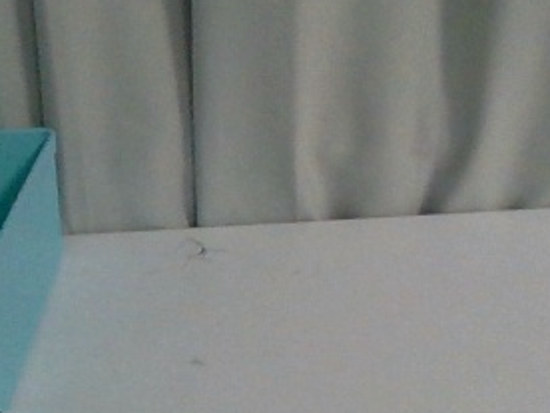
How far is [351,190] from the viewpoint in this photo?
2.257 feet

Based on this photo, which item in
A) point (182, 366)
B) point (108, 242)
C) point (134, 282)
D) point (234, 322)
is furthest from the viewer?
point (108, 242)

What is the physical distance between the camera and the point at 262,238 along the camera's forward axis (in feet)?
2.178

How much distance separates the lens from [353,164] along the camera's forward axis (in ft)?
2.212

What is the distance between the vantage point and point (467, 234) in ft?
2.184

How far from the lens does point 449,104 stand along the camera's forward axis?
2.152 ft

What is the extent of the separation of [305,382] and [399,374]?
0.061 m

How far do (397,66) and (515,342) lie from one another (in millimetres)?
228

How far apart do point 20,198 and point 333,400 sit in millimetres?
235

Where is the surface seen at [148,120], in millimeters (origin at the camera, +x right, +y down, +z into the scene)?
(-100, -67, 629)

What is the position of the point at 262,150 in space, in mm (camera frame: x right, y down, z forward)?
(-11, -45, 647)

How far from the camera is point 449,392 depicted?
49.6 cm

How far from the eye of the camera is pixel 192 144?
25.74 inches

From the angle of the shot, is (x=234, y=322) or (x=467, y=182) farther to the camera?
(x=467, y=182)

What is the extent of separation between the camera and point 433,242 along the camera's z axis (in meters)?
0.656

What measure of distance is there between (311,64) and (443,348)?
9.21 inches

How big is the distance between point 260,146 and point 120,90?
0.119 m

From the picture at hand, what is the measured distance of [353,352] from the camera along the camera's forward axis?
0.530m

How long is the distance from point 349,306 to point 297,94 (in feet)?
0.552

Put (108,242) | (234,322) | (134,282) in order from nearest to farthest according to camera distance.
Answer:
(234,322) < (134,282) < (108,242)

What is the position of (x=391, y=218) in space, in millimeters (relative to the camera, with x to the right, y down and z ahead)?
(100, 11, 691)

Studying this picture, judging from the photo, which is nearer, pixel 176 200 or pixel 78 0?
pixel 78 0

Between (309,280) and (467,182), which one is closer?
(309,280)
